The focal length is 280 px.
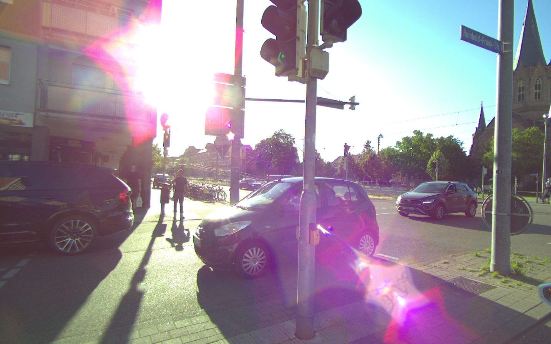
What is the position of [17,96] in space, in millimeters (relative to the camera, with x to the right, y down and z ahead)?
(-9407, -2699, 10220)

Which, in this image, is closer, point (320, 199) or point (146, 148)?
point (320, 199)

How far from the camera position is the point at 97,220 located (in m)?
5.77

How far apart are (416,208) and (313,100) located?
11.2m

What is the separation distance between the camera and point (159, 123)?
10587 millimetres

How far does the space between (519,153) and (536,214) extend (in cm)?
6386

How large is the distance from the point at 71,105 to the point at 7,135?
4.73 meters

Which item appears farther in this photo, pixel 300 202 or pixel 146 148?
pixel 146 148

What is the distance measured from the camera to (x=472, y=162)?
7735 cm

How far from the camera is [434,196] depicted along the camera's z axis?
462 inches

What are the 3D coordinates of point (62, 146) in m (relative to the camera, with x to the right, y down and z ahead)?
(-10.40, -1.27, 13.67)

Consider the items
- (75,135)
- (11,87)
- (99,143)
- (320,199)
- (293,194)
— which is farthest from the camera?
(99,143)

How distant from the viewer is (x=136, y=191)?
20.2 ft

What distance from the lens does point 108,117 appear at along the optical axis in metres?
11.0

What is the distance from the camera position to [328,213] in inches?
197

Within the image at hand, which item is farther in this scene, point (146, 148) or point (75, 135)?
point (75, 135)

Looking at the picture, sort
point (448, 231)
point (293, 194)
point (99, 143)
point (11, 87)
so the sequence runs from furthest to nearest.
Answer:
point (99, 143), point (11, 87), point (448, 231), point (293, 194)

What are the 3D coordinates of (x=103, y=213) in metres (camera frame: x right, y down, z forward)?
(-3.54, 0.77, 5.74)

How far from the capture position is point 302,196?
2.61m

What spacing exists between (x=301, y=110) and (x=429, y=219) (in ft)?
34.1

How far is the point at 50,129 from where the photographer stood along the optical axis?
39.1 ft

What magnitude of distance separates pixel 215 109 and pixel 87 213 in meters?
9.95

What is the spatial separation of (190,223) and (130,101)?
18.7 feet
